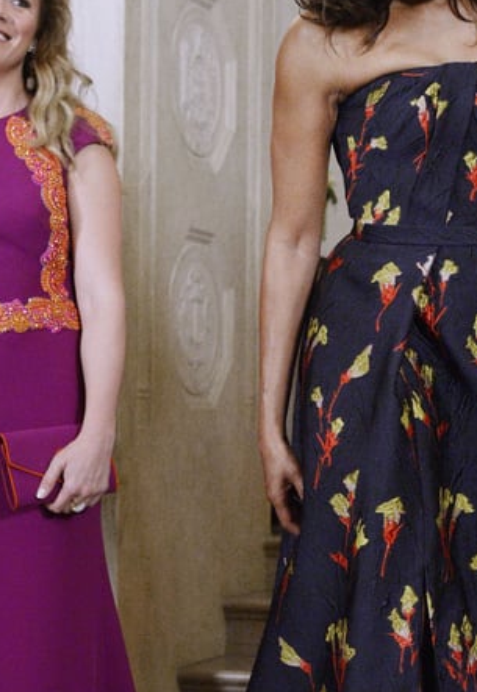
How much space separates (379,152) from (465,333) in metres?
0.29

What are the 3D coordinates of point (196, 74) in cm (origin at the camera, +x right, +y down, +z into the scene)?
(-10, -66, 449)

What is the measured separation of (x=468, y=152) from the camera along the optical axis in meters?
2.61

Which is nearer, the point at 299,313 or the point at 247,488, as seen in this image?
the point at 299,313

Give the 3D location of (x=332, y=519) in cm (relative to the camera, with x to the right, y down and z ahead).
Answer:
(13, 25, 261)

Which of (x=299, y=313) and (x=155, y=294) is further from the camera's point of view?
(x=155, y=294)

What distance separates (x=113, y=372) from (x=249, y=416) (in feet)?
5.84

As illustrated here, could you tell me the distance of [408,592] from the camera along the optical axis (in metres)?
2.56

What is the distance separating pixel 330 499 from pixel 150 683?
5.73 ft

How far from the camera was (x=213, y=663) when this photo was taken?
14.8 feet

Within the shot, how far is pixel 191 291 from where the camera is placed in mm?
4451

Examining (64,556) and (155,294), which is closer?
(64,556)

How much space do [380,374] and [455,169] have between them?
0.31 meters

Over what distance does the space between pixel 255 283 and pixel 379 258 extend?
2173mm

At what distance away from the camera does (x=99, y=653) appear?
3012 mm

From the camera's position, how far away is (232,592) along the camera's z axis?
15.4ft

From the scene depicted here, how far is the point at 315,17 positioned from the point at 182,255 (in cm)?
177

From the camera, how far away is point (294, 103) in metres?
2.70

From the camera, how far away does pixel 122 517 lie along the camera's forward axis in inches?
161

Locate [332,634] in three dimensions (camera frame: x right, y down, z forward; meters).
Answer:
(0.13, 0.41, 2.61)

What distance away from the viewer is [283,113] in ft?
8.93
